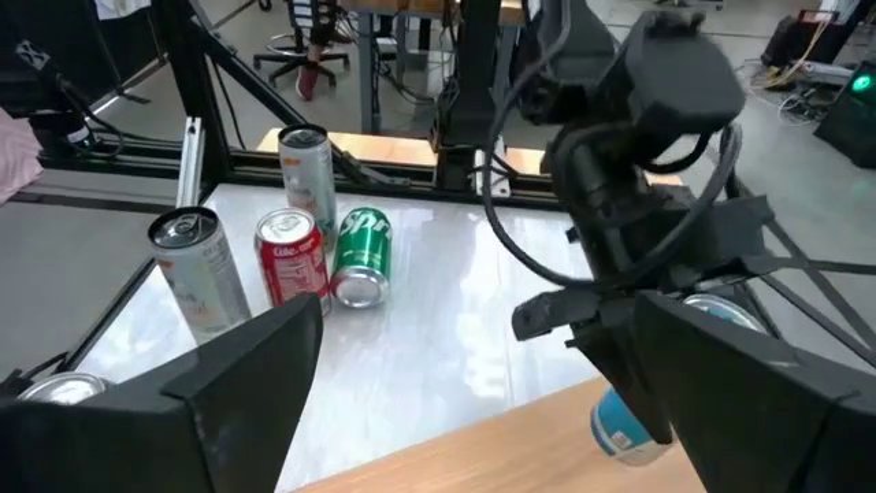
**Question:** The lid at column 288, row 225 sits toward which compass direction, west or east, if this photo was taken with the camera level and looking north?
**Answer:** west

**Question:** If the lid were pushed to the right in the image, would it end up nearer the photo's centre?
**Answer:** yes

